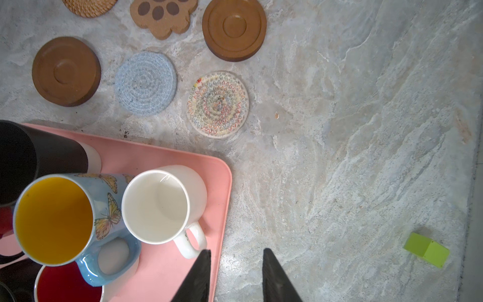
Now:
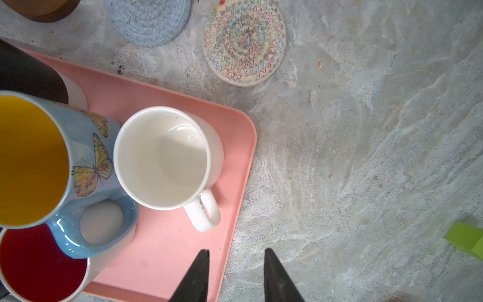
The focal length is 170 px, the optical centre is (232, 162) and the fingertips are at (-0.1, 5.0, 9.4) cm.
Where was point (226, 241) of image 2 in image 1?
[214, 265]
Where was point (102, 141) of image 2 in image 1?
[114, 196]
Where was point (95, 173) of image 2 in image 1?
[109, 221]
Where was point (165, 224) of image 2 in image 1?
[163, 254]
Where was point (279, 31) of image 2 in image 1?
[242, 96]
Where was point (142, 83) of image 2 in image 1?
[142, 144]
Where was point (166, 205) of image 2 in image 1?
[160, 239]
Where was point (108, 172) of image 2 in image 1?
[117, 219]
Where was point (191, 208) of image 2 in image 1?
[179, 241]
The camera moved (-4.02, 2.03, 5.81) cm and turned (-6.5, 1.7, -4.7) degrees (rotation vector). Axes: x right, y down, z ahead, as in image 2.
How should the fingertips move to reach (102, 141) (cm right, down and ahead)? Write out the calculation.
In image 1: (114, 196)
Lens distortion: small, but non-square pixels can throw off triangulation
Depth by eye ≈ 14.3 cm
Right of the camera = (x - centre x) * depth / focal length = (102 - 232) * 14.3 / 170 = -10.9 cm
Down from the camera = (y - centre y) * depth / focal length = (141 - 162) * 14.3 / 170 = -1.8 cm
From the fingertips = (right, down, depth) - fingertips = (-10.9, -1.8, 14.3) - (-0.1, 5.0, 9.4) = (-10.8, -6.8, 4.9) cm
Between the fingers? no
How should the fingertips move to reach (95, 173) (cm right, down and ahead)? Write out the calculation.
In image 1: (109, 221)
Lens distortion: small, but non-square pixels can throw off triangulation
Depth by eye ≈ 13.3 cm
Right of the camera ≈ -10.7 cm
Down from the camera ≈ 0.7 cm
From the fingertips = (right, down, depth) - fingertips = (-10.7, 0.7, 13.3) - (-0.1, 5.0, 9.4) = (-10.6, -4.3, 3.9) cm
Between the fingers? no
